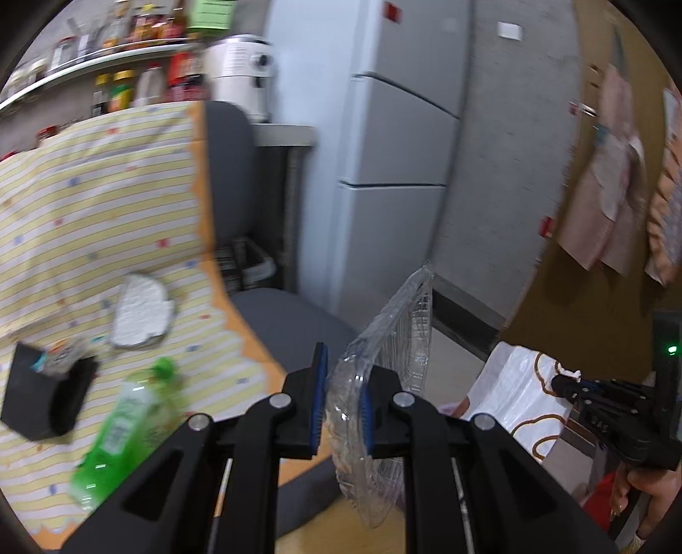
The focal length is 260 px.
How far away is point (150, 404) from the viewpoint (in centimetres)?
18.2

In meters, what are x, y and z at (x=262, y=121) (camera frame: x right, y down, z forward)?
(-0.230, -0.492, 0.639)

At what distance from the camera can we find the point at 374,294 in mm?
868

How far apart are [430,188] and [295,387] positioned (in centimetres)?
86.5

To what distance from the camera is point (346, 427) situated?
0.085 metres

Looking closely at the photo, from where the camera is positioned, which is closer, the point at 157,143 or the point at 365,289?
the point at 157,143

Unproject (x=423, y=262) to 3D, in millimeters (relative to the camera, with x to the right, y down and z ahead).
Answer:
(343, -105, 1045)

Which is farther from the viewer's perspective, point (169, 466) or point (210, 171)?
point (210, 171)

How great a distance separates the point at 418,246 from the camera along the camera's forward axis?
94.2 cm

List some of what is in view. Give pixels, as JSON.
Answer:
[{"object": "clear plastic clamshell container", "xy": [392, 336]}]

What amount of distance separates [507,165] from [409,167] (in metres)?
0.436

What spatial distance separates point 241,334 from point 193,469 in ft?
1.090

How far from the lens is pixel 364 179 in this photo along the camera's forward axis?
57.6cm

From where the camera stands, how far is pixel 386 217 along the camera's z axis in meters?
0.708

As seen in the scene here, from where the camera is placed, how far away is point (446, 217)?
100.3 cm

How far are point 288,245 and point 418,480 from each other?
0.721 metres

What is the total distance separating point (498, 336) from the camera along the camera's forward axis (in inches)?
38.26

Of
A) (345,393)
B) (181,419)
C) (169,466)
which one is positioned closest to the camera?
(169,466)
